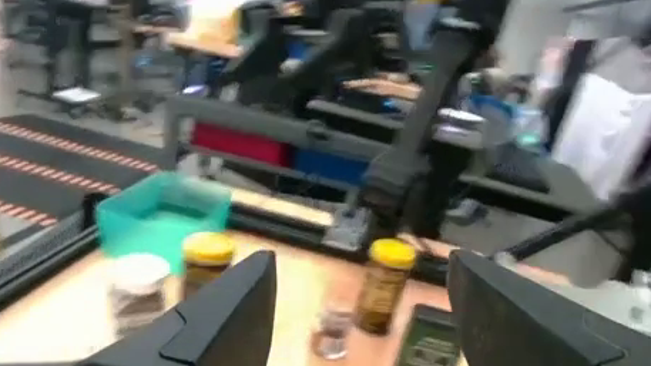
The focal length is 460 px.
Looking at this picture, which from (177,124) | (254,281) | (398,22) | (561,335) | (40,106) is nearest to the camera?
(561,335)

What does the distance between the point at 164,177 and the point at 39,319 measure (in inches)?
12.24

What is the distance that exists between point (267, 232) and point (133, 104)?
3.846 m

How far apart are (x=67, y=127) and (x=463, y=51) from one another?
357.6 centimetres

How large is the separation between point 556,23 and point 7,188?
14.280 ft

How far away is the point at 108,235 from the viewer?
1.859 feet

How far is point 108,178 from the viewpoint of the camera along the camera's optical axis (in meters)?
2.803

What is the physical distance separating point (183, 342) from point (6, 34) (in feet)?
19.281

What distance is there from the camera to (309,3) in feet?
1.375

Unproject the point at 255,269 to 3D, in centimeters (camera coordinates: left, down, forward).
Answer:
(1.4, 1.7, 9.2)

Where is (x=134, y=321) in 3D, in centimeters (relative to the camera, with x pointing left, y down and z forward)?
(15.9, 11.5, 37.7)

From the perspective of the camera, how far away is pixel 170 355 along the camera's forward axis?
59 mm

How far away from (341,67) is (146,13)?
174.81 inches

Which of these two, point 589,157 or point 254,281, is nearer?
point 254,281

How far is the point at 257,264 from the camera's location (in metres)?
0.095

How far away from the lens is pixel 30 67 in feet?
15.405

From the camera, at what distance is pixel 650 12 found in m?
3.749

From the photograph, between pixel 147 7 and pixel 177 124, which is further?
pixel 147 7

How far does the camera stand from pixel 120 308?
1.223ft

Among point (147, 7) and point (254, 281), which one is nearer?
point (254, 281)

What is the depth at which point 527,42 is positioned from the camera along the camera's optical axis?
4242mm

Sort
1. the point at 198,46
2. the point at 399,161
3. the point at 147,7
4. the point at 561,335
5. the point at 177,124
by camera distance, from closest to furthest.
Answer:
1. the point at 561,335
2. the point at 399,161
3. the point at 198,46
4. the point at 177,124
5. the point at 147,7

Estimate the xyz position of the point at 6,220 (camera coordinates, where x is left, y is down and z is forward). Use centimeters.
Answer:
(150.3, 17.4, 211.9)
